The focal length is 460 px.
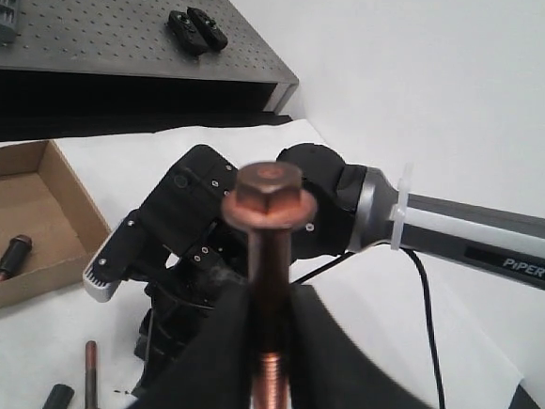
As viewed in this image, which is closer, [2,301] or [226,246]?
[226,246]

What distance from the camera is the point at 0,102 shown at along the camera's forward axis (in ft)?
1.789

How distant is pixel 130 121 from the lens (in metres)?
0.677

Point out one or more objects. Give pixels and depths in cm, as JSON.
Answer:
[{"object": "copper bolt", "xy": [269, 203], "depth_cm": 9.1}]

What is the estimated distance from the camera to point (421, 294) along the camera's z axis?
761 mm

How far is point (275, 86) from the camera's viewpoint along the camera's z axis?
89.5cm

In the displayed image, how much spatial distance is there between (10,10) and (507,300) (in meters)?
0.808

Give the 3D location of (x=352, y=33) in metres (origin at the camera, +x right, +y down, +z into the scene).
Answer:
(0.145, -0.309, 0.836)

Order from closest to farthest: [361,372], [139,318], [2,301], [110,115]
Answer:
[361,372]
[2,301]
[139,318]
[110,115]

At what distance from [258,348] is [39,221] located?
1.418 ft

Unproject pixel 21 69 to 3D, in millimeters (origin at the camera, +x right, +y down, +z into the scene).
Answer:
(-289, -156, 529)

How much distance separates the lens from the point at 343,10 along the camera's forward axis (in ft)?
2.750

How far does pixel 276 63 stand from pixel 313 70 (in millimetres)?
78

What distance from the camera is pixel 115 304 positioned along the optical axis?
46.1 centimetres

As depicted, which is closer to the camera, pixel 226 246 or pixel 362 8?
pixel 226 246

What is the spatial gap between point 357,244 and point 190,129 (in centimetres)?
44.9

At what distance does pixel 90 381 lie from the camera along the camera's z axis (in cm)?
39.5

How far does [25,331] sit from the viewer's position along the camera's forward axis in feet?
1.314
